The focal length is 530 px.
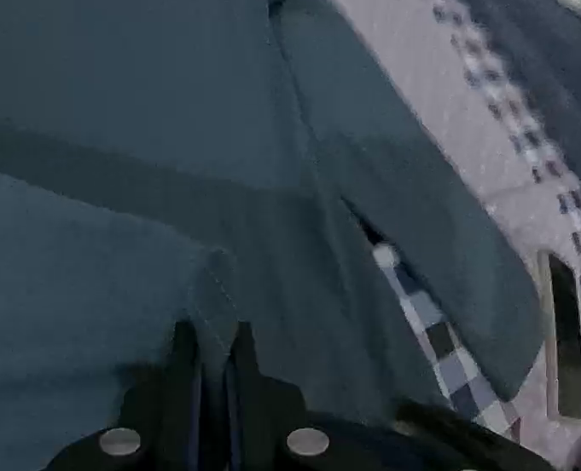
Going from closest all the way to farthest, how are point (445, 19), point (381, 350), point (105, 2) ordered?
1. point (105, 2)
2. point (381, 350)
3. point (445, 19)

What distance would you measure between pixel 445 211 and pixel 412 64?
191 millimetres

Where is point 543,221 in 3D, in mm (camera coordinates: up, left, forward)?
(11, -268, 509)

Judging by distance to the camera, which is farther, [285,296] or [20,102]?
[285,296]

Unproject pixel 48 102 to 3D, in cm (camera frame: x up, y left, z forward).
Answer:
(6.7, 12.1, 23.8)

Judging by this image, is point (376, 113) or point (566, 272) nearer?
point (376, 113)

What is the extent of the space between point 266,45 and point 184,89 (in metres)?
0.087

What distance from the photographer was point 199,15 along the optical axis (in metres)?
0.320

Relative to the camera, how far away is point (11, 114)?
0.221 metres

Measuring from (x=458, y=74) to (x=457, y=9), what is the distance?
154mm

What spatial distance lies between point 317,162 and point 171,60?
0.124 m

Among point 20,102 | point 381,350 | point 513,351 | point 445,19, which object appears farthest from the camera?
point 445,19

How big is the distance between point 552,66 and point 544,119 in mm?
71

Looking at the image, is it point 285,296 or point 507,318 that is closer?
point 285,296

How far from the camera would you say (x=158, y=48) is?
0.295 meters

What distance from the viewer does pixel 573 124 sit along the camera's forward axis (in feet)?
1.957

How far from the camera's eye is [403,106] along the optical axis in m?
0.465

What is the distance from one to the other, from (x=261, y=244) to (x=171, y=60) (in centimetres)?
12.4

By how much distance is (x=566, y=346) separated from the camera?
0.454 meters

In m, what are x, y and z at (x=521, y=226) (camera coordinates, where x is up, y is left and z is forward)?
(0.006, -0.225, 0.475)

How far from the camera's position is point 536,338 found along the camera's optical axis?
1.361ft

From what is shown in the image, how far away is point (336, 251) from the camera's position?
0.331 metres

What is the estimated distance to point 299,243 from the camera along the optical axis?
12.58 inches
